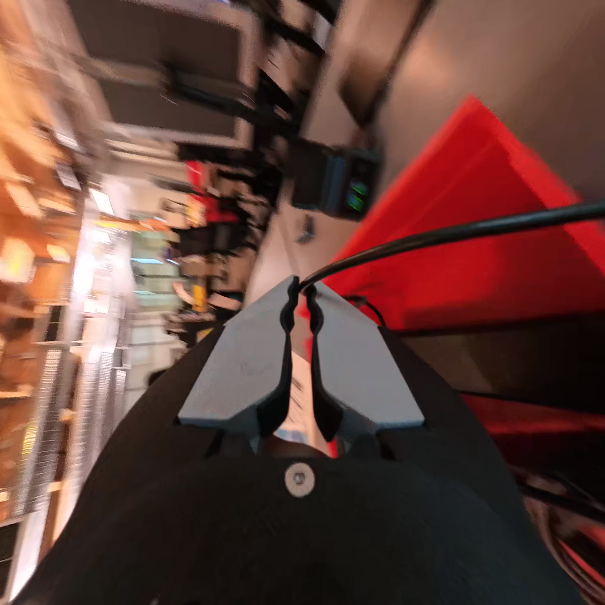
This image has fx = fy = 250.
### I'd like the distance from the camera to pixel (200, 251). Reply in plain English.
Pixel (200, 251) sits about 2489 millimetres away.

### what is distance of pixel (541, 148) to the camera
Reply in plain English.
The camera is 167 millimetres from pixel (541, 148).

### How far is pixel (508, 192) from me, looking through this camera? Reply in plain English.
Looks like 150 millimetres.

